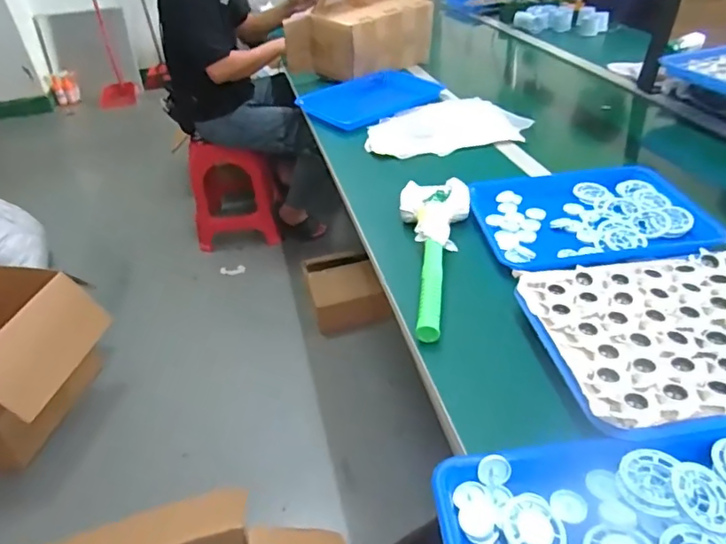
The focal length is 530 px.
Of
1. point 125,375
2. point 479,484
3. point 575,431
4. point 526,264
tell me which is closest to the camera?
point 479,484

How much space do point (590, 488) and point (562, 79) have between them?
216.2cm

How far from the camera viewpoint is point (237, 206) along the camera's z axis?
2.121m

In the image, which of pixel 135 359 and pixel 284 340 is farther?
pixel 284 340

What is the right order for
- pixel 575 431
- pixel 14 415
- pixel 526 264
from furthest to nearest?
1. pixel 14 415
2. pixel 526 264
3. pixel 575 431

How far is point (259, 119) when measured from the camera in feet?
6.070

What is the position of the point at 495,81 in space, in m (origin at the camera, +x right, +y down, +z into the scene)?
(0.535, -0.767, 2.155)

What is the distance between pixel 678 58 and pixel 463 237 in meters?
0.832

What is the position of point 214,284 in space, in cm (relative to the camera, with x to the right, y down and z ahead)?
(-58.4, 5.0, 207.9)

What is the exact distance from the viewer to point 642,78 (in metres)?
1.344

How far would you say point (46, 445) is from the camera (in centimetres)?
152.1

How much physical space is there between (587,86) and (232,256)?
1.628m

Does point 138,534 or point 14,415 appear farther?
point 14,415

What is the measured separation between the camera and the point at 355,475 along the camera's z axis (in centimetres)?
127.8

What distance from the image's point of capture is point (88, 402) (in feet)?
5.598

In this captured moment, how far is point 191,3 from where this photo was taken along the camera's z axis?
180.0 centimetres

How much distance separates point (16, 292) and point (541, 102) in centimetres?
204.8

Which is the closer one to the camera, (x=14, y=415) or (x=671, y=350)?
(x=671, y=350)

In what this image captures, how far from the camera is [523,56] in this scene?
2.310 metres

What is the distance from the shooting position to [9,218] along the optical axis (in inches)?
77.30

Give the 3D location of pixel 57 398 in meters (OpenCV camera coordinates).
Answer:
(-0.827, 0.341, 1.416)

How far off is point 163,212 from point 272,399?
37.88 inches

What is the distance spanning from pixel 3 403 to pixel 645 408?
1.368 m
